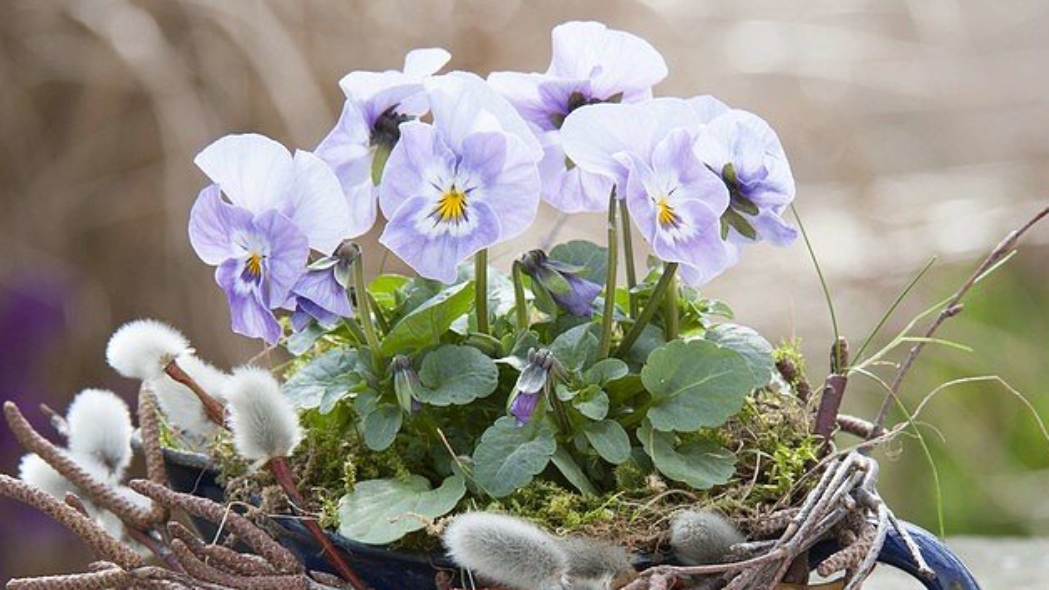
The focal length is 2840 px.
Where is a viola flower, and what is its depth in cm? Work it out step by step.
Pixel: (268, 229)
Edges: (254, 134), (278, 338)
Size in pixels = √((278 - 254)² + (338 - 134)²) = 205 px
Actual size ≈ 3.4 cm
Depth = focal length · actual size / size in pixels = 2840 · 3.4 / 205 = 47.1 cm
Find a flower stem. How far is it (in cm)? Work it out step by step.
Pixel: (610, 279)
Edges: (605, 356), (617, 193)
Size in pixels = √((617 - 605)² + (356 - 193)²) = 163 px
Actual size ≈ 2.8 cm
Depth = focal length · actual size / size in pixels = 2840 · 2.8 / 163 = 48.8 cm
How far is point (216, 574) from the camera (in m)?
0.473
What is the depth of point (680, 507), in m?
0.481
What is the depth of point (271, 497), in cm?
49.0
